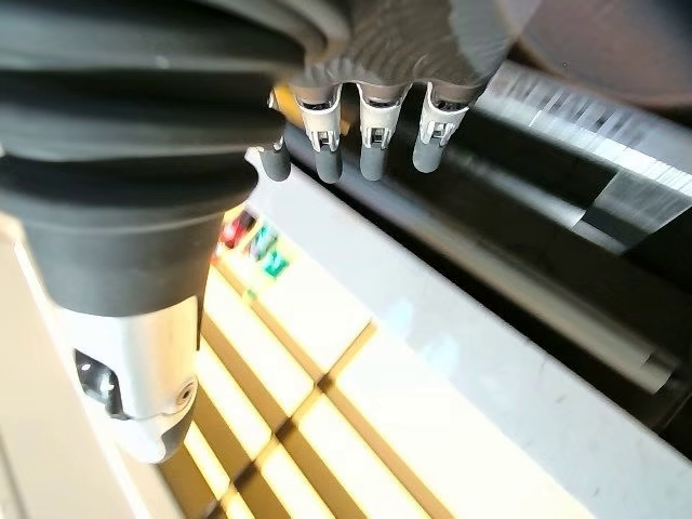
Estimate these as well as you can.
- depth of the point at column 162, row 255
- 7.2 cm
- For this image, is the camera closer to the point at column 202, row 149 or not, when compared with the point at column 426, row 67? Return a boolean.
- true
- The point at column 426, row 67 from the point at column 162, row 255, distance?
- 8.6 cm
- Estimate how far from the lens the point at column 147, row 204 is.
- 5.6 cm
